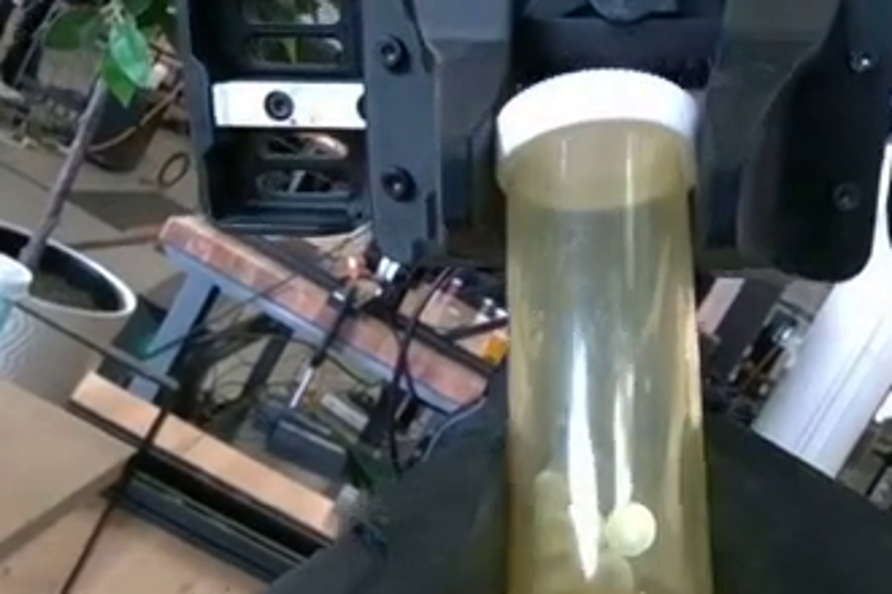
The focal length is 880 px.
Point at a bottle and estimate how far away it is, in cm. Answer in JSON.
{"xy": [596, 128], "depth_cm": 10.7}
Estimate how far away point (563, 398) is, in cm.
9.8
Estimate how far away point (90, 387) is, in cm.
71.3
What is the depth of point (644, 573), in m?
0.092
